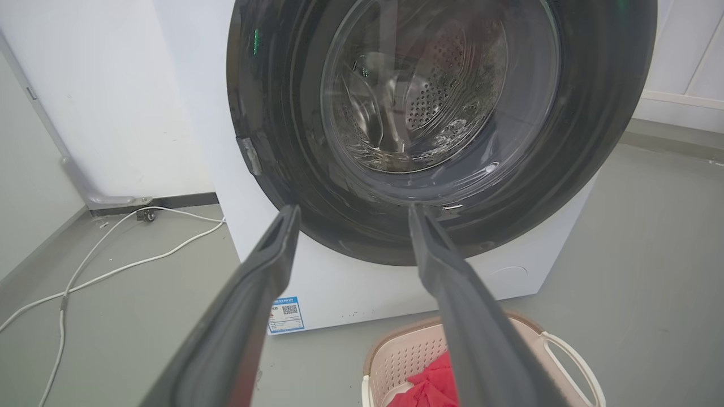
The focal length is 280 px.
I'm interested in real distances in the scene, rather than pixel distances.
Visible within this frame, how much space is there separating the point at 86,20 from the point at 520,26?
1.026m

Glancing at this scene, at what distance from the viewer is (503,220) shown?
1.383 feet

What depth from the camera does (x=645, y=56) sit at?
0.970 ft

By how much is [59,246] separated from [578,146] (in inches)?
56.89

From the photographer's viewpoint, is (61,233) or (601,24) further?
(61,233)

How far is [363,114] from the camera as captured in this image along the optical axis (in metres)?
0.385

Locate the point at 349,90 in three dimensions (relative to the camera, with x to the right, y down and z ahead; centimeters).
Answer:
(-1.3, -13.4, 35.4)

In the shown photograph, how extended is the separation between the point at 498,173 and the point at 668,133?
1657 mm

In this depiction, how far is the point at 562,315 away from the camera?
0.611 metres

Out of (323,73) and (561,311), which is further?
(561,311)

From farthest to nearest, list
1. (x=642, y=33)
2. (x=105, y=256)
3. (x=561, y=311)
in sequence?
1. (x=105, y=256)
2. (x=561, y=311)
3. (x=642, y=33)

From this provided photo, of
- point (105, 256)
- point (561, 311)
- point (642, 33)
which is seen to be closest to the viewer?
point (642, 33)

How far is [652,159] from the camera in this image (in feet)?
3.826

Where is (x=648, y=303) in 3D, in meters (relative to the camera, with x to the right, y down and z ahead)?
(0.683, 0.255, 0.618)

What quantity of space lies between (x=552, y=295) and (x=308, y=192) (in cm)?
65.3

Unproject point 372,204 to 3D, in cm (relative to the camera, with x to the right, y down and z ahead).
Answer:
(1.8, 1.3, 39.8)

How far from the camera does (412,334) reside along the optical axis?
1.472ft

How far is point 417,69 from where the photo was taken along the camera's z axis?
0.369 m

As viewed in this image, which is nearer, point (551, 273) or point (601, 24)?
point (601, 24)

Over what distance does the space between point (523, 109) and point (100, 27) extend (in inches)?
40.83

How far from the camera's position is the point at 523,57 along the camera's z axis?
13.74 inches

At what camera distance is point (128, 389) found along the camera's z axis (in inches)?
20.75

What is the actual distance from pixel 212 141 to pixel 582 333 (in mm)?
783
